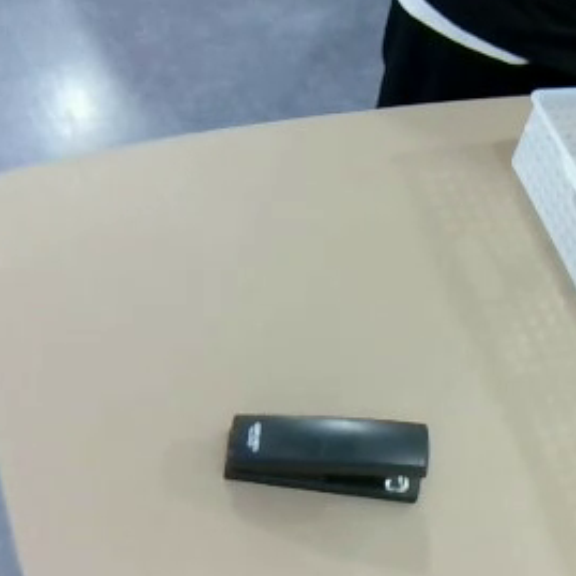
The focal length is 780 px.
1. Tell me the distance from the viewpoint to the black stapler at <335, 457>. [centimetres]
42.7 cm
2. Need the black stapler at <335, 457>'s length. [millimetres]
112 mm
